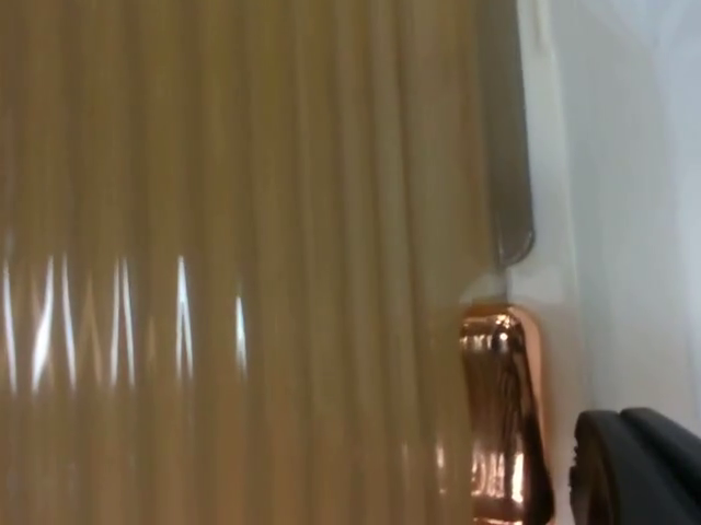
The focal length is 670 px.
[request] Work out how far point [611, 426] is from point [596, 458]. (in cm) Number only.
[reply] 1.0
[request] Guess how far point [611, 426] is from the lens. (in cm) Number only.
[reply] 12.7
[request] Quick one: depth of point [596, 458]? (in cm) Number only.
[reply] 12.0
